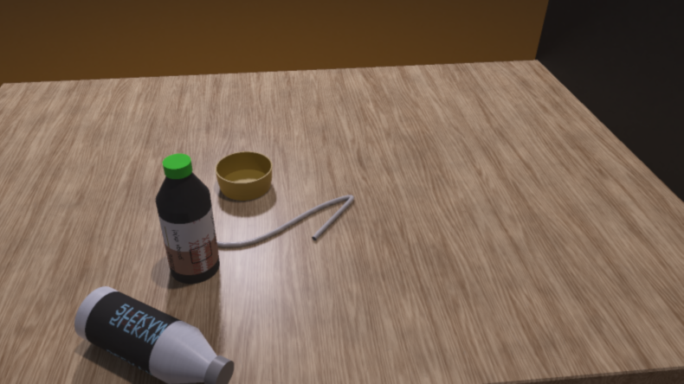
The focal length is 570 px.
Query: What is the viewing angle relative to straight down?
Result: 53°.
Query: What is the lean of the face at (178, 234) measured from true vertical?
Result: 0°.
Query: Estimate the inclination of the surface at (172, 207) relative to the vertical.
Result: 29°.
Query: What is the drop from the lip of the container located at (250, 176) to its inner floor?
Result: 3.0cm.
